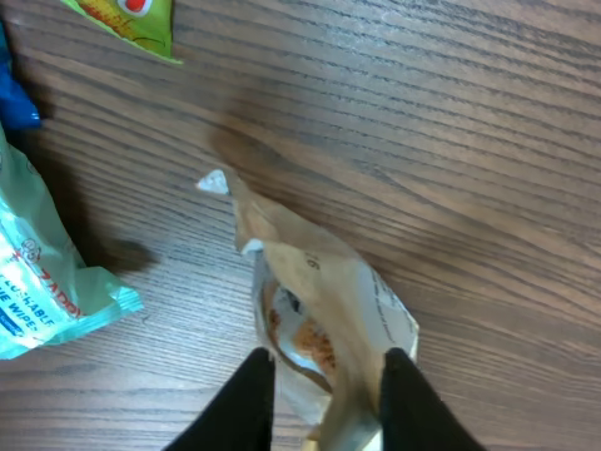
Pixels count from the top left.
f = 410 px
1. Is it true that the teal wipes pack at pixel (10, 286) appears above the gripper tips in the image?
Yes.
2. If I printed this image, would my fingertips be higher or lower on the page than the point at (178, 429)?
In the image, the fingertips appear higher than the point at (178, 429).
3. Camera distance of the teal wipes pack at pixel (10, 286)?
About 6.5 inches.
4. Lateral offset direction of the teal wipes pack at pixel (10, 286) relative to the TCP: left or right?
Should be left.
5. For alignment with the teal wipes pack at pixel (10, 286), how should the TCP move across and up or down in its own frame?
It's 5.0 inches to the left and 0.9 inches down in the gripper's frame.
